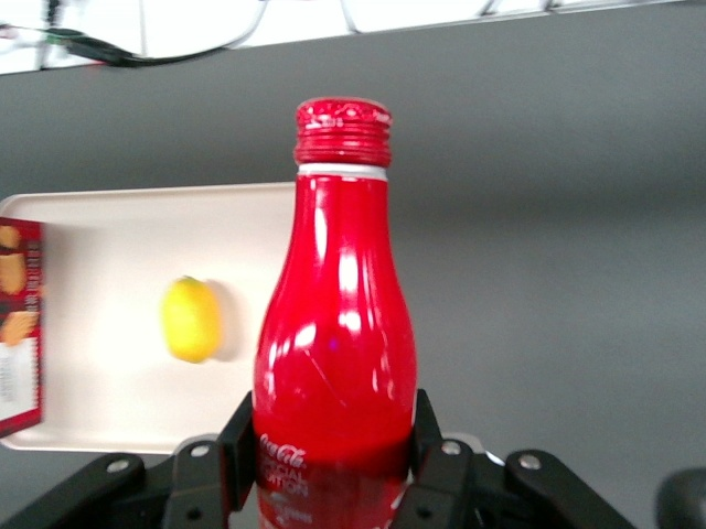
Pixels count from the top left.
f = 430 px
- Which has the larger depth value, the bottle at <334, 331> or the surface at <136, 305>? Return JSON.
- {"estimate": "surface at <136, 305>"}
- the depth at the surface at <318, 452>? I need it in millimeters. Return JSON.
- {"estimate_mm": 115}
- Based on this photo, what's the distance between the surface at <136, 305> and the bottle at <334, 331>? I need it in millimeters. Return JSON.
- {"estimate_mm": 395}
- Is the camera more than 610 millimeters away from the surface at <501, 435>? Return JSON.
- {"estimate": false}
